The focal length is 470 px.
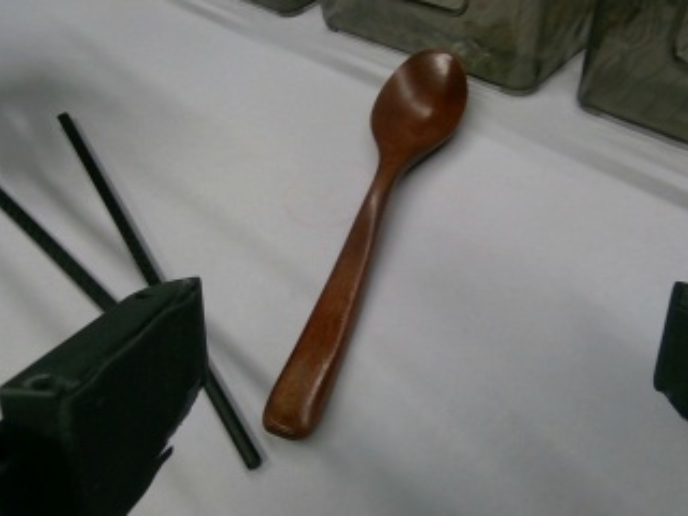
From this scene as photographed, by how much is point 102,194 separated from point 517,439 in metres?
0.206

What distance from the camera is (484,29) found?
0.203 meters

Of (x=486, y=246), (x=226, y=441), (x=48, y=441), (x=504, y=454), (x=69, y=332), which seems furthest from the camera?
(x=69, y=332)

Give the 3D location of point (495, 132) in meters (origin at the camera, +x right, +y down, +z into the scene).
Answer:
(0.066, -0.054, 0.197)

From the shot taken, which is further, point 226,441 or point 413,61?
point 413,61

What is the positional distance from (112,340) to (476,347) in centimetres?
10.4

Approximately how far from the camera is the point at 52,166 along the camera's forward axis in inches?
10.01

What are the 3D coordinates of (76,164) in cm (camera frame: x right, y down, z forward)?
(-13.8, -4.8, 25.2)

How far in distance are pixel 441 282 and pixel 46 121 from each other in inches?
10.19

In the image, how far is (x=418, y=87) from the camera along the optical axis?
19.8cm

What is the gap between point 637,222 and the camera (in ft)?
0.504

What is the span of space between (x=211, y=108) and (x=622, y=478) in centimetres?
24.5

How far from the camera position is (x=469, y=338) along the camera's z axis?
142 mm

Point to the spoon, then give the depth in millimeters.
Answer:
[379, 216], 173 millimeters

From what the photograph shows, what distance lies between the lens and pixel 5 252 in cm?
21.9

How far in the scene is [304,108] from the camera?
238 mm

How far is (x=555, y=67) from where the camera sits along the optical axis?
213 millimetres

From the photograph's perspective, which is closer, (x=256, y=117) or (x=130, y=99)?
(x=256, y=117)
